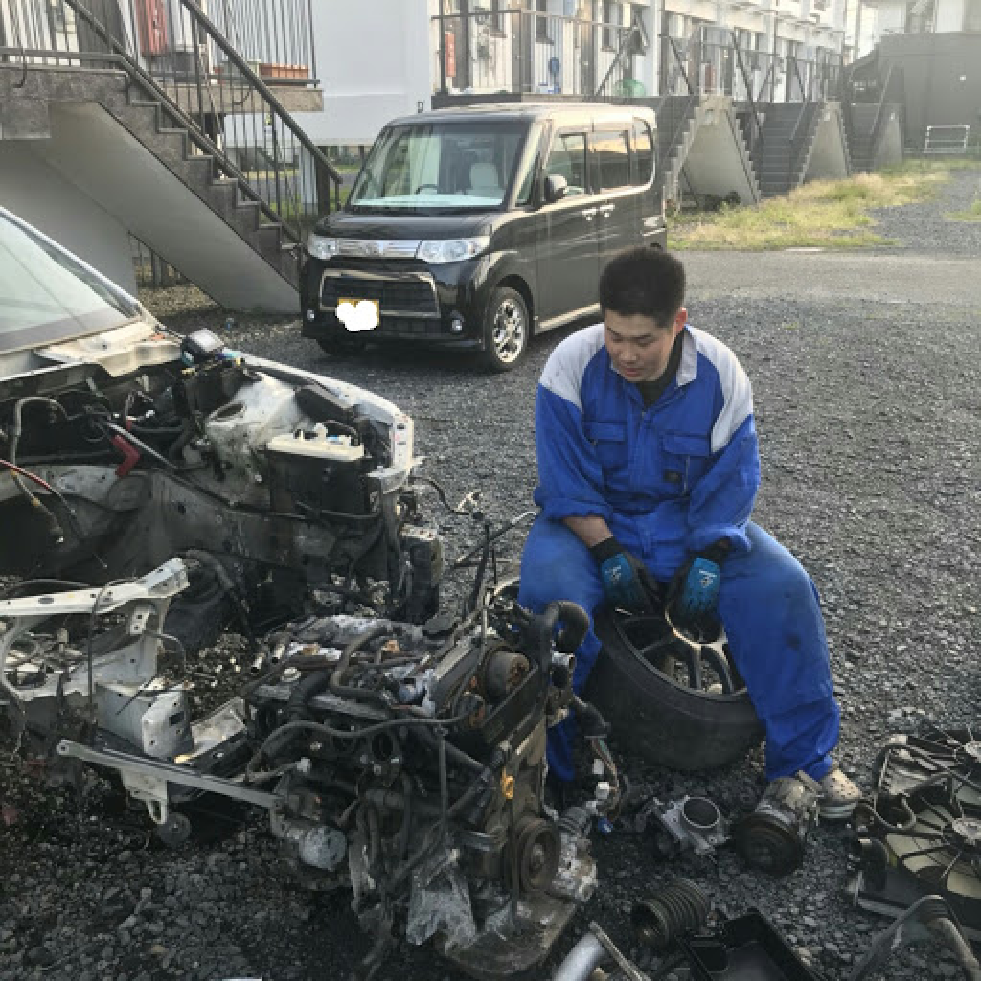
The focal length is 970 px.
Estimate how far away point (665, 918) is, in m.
2.535
